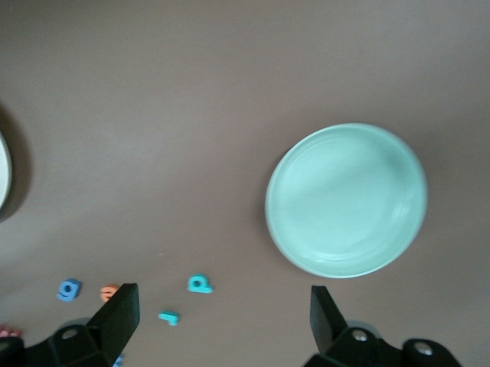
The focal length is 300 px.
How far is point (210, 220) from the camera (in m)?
0.405
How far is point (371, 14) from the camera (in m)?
0.353
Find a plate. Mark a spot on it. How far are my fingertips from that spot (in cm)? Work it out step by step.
Where the fingertips would meet: pixel (227, 292), depth: about 16.4 cm
Plate: pixel (346, 198), depth: about 39.1 cm
Forward = object depth - fingertip depth = 39.1 - 16.4 = 22.7 cm
Right of the fingertips: about 14.2 cm
Down from the fingertips: about -4.2 cm
Total distance = sqrt(forward^2 + right^2 + down^2) = sqrt(22.7^2 + 14.2^2 + (-4.2)^2) = 27.1 cm
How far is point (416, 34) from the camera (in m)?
0.355
